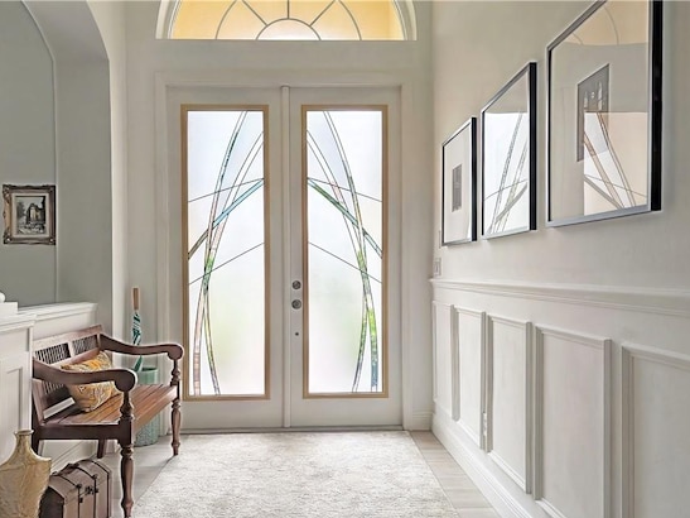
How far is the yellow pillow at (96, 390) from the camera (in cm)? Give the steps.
Edges: (76, 362), (93, 410)
Real span ≈ 25.5 cm
Span in pixels = √((93 − 76)² + (410 − 362)²) = 51 px
Focal length ≈ 710 px
Distance from the camera = focal length × real span ÷ span in pixels = 710 × 25.5 ÷ 51 = 355.0 cm
